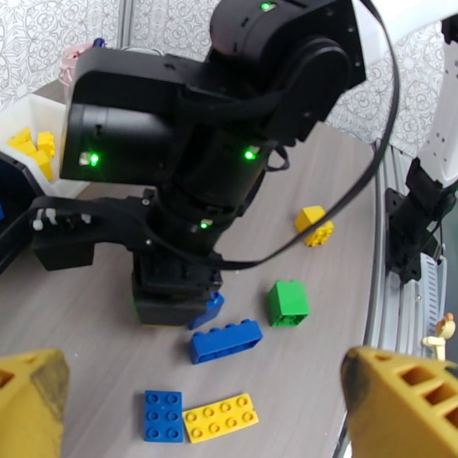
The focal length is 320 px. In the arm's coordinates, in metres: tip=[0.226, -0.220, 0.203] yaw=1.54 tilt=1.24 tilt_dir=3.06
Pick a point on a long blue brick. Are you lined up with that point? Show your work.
Long blue brick: pixel (224, 341)
Spot straight below the gripper: (172, 424)
Gap right in the image ≈ 0.044 m
Gap up in the image ≈ 0.075 m
Image right, in the arm's axes = (cos(yaw), sin(yaw)) = (cos(1.54), sin(1.54)) = (0.031, 1.000)
Image up, in the arm's axes = (-sin(yaw), cos(yaw)) = (-1.000, 0.031)
Move = gap right · image right + gap up · image up = 0.044 · (0.031, 1.000) + 0.075 · (-1.000, 0.031) = (-0.074, 0.046) m
Goal = tip + move = (0.226, -0.220) + (-0.074, 0.046) = (0.152, -0.174) m
Length of the move = √((-0.074)² + 0.046²) = 0.087 m
Lined up (within 0.02 m)? 0.087 ≥ 0.02, so no
